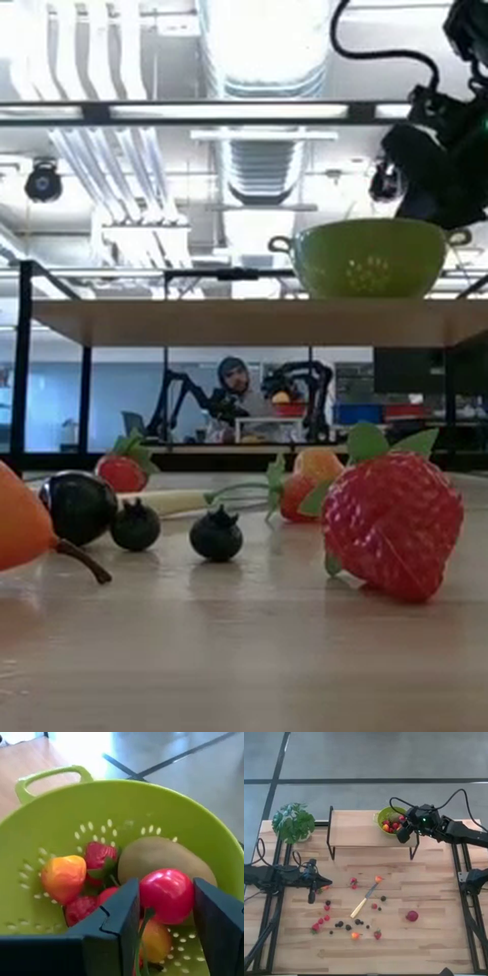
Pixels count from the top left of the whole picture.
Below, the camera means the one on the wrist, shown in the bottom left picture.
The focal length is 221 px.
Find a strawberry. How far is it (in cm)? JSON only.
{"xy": [100, 857], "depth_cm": 15.6}
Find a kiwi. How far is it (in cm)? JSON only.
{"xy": [164, 861], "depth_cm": 13.0}
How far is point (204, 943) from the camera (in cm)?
9.0
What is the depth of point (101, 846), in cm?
16.3
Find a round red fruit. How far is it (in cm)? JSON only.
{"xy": [165, 895], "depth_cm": 9.7}
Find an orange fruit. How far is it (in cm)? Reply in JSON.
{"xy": [63, 875], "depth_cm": 14.1}
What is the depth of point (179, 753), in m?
2.387
